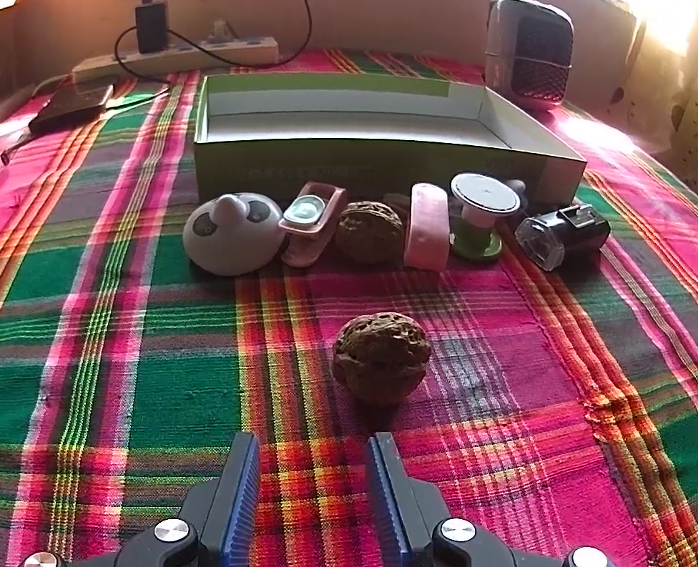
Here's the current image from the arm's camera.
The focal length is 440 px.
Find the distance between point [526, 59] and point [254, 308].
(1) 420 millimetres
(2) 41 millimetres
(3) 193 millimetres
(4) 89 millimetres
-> (1)
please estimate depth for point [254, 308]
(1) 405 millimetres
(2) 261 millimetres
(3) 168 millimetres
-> (3)
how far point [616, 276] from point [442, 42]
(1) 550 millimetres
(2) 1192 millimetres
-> (1)
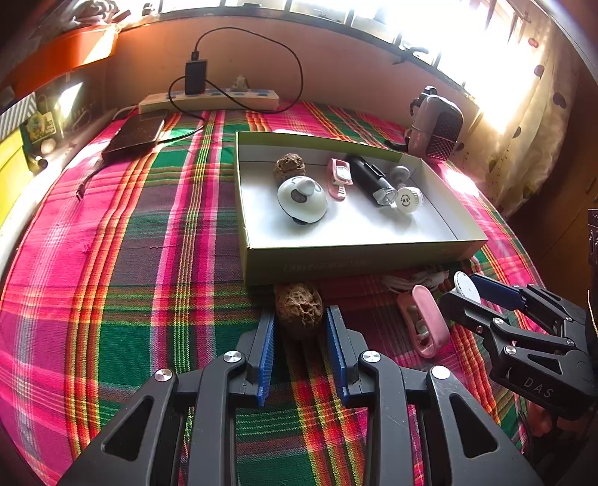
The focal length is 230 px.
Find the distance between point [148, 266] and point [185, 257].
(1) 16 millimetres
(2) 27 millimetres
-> (2)
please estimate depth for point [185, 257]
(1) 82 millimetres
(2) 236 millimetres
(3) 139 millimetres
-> (3)
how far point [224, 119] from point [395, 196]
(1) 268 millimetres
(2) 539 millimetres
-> (1)
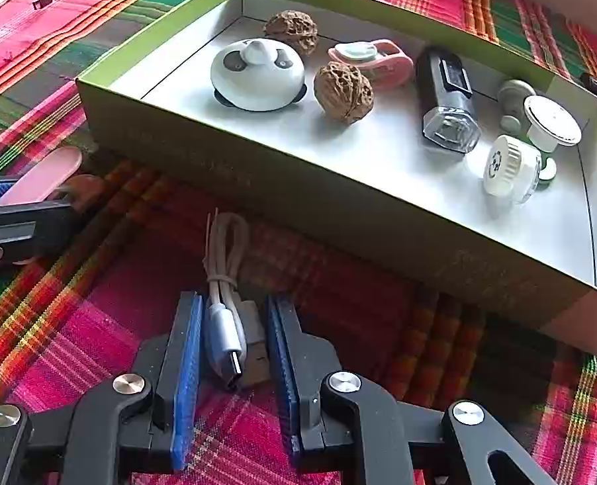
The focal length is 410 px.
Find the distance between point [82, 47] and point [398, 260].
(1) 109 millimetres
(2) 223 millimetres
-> (2)
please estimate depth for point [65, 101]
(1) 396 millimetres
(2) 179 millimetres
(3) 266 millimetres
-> (2)
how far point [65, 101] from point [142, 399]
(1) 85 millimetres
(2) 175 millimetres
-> (2)
